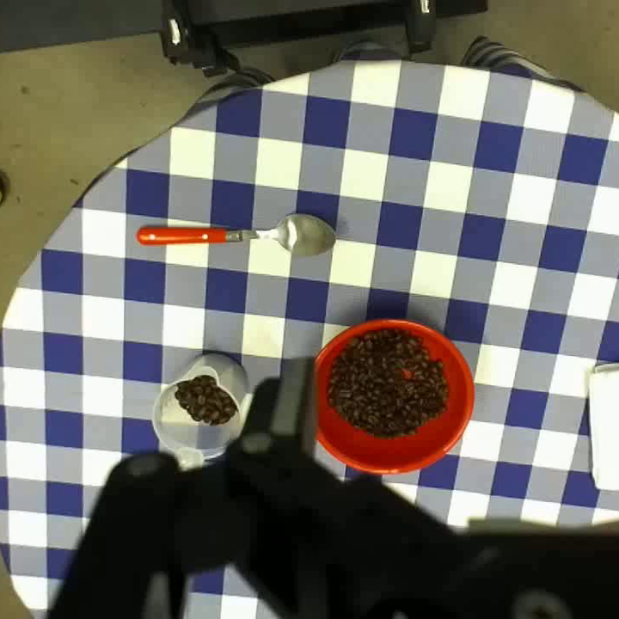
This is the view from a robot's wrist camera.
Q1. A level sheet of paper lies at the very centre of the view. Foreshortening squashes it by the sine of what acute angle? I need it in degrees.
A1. 74

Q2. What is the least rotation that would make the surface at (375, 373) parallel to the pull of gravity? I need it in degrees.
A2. 80

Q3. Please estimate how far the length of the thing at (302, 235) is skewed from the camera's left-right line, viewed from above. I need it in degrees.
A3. 3

